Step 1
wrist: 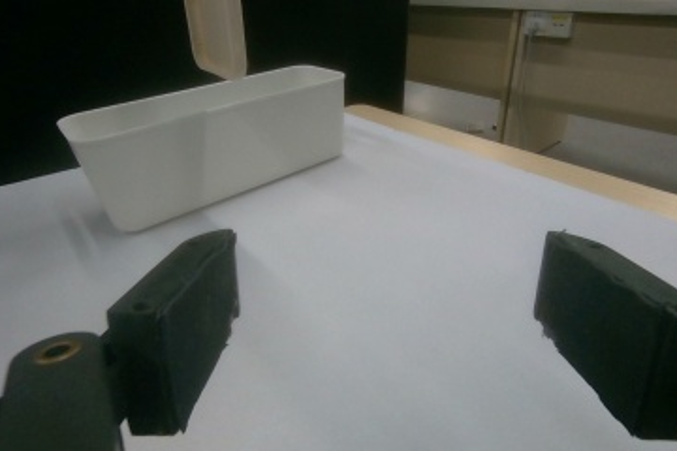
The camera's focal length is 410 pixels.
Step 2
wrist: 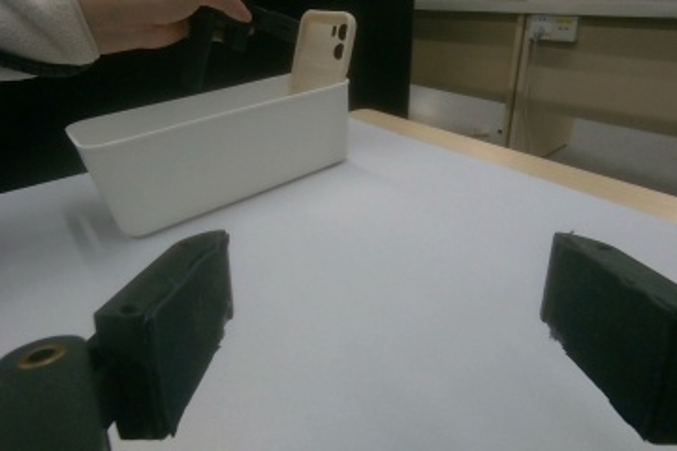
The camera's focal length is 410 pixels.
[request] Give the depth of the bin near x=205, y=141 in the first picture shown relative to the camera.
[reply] ~38.2cm
